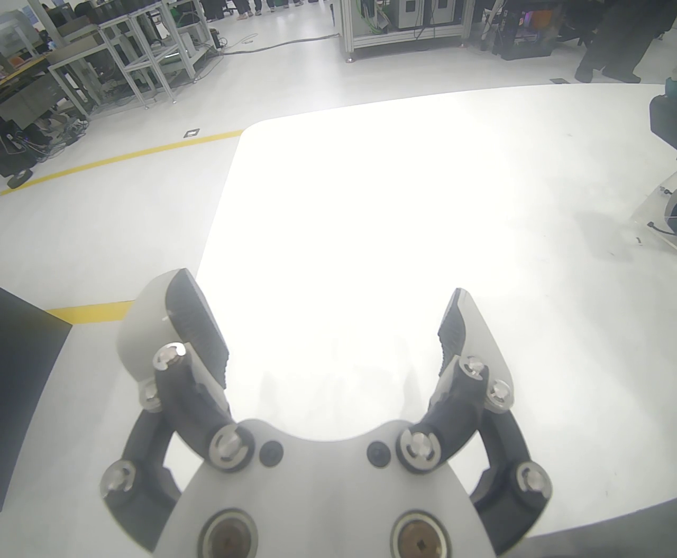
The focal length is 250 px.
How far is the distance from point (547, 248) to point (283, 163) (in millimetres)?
353

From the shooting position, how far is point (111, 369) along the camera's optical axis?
3.452ft

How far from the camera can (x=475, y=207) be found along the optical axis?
0.944 ft

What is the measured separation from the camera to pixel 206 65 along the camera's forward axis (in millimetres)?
3102

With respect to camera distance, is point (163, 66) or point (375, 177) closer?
point (375, 177)

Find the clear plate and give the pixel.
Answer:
(650, 213)

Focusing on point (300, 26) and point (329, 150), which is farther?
point (300, 26)

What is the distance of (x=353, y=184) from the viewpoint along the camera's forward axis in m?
0.34

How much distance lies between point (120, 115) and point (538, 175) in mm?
3928

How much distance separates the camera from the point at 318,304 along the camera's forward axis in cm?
24.4

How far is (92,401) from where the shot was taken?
981mm

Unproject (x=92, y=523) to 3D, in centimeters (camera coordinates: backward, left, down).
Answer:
(-74.8, 80.7, 83.7)

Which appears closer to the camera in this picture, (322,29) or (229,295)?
(229,295)

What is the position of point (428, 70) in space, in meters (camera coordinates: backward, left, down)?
(-2.138, -0.886, -1.856)

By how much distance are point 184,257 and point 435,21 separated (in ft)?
10.50

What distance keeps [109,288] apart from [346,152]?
1.51 metres

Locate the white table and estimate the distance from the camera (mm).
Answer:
(370, 185), 332 mm

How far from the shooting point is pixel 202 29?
2938mm

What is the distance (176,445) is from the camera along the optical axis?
7.36 inches
